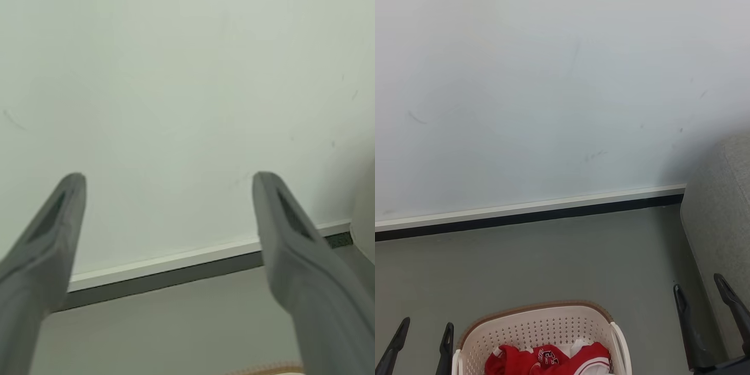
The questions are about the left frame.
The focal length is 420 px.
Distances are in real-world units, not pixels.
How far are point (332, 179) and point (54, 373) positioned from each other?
0.602 meters

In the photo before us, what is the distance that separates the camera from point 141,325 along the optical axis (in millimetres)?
723

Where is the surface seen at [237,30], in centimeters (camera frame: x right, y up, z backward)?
(7.5, 23.4, -62.2)

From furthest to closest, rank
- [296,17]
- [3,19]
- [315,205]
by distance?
1. [315,205]
2. [296,17]
3. [3,19]

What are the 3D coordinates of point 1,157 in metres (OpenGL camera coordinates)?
(-0.264, 0.042, -0.577)

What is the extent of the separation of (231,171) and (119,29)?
30.6 cm

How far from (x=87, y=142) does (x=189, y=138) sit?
163mm

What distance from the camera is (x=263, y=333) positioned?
71.6 centimetres

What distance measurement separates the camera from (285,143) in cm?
74.7

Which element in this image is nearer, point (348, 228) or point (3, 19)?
point (3, 19)

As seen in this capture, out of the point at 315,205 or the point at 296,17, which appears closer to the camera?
the point at 296,17

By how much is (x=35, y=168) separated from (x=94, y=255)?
0.192 meters

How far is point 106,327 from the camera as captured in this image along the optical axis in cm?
71.6

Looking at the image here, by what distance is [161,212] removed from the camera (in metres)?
0.720

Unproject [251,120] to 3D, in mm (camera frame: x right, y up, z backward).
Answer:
(106, 112, -700)

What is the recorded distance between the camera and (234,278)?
831 mm

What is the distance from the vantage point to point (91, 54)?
0.560 m

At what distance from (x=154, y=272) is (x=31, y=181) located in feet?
0.925

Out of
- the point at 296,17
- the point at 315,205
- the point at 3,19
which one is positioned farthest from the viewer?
the point at 315,205

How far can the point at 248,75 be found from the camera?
66.0 cm

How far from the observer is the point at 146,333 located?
0.707 metres

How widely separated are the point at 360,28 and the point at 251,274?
48.7 centimetres

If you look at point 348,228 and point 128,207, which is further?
point 348,228
